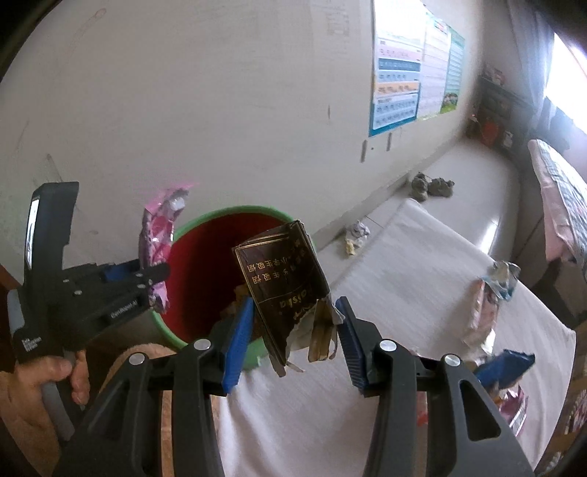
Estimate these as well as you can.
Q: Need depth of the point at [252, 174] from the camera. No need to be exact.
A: About 487 millimetres
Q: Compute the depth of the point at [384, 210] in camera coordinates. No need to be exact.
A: About 1005 millimetres
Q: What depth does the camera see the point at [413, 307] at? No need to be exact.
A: About 258 millimetres
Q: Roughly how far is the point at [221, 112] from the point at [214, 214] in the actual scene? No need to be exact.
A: About 194 millimetres
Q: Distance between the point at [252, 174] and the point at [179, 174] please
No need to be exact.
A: About 171 millimetres
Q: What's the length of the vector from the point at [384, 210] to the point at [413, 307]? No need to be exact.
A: About 837 millimetres
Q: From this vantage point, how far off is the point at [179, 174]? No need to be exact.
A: About 371 millimetres
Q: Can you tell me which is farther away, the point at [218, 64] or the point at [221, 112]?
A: The point at [221, 112]
